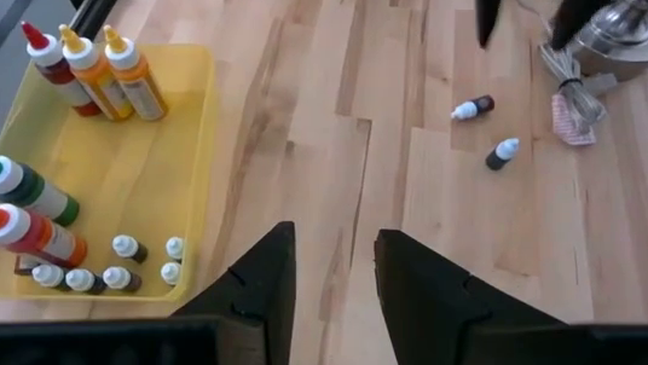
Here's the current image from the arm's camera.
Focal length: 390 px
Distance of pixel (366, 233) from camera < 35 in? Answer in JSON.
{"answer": true}

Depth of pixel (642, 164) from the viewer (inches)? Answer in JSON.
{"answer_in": 17.0}

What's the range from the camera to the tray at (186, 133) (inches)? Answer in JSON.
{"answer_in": 16.7}

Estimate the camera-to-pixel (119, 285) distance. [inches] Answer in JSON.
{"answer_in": 12.6}

